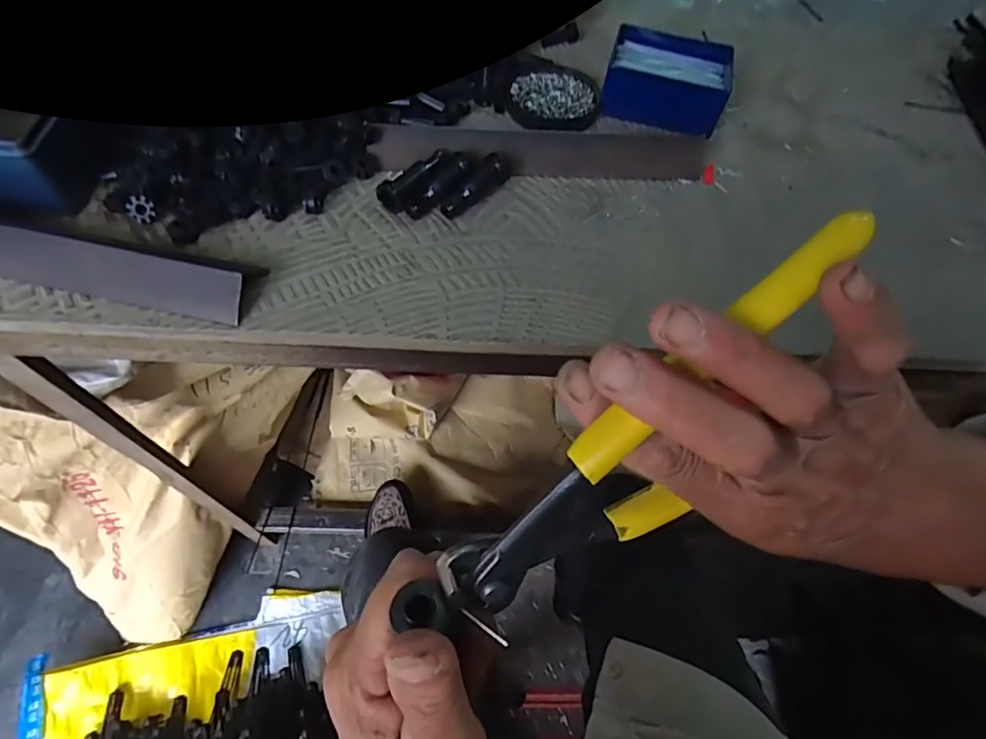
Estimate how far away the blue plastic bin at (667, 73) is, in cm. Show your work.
Opposite edges: (608, 68), (731, 93)
True span ≈ 11.7 cm
Span in pixels = √((731 − 608)² + (93 − 68)²) = 126 px
Focal length ≈ 540 px
Distance = focal length × true span / span in pixels = 540 × 11.7 / 126 = 50.1 cm
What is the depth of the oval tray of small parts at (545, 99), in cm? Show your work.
Opposite edges: (502, 94), (599, 94)
True span ≈ 9.2 cm
Span in pixels = 599 − 502 = 97 px
Distance = focal length × true span / span in pixels = 540 × 9.2 / 97 = 51.2 cm
